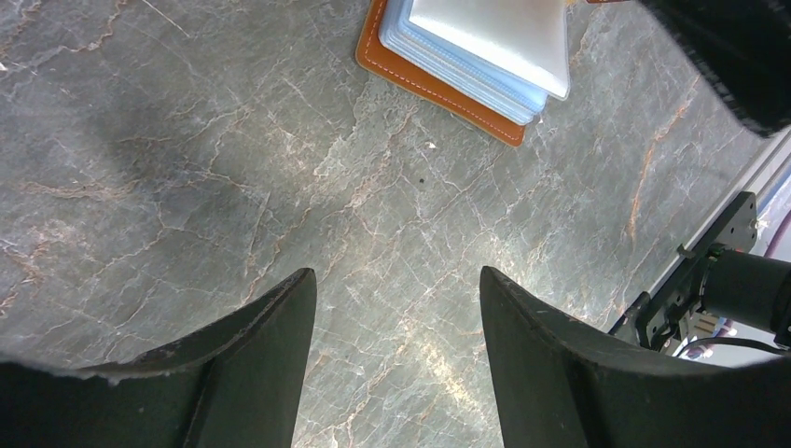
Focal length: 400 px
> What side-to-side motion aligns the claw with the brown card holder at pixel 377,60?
left: 8 mm
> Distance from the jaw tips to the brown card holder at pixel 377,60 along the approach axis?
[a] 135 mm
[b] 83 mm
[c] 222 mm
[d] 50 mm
[b]
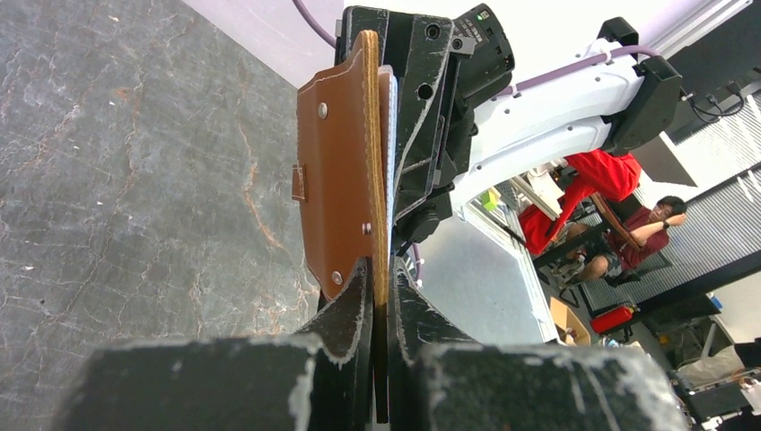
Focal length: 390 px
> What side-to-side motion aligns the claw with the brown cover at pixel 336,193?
left: 16 mm
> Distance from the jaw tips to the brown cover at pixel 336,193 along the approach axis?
16 mm
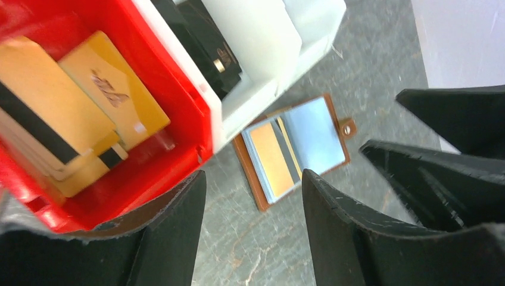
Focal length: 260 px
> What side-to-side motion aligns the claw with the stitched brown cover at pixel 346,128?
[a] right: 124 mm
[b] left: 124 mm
[a]
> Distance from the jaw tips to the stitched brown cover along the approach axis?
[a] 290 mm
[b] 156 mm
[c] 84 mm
[b]
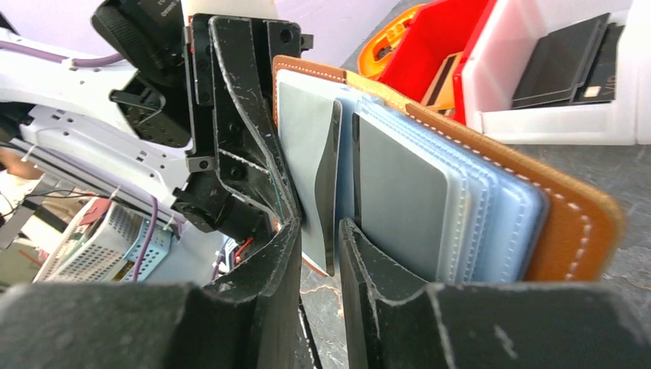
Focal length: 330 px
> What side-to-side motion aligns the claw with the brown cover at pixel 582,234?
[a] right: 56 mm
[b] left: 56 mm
[a]
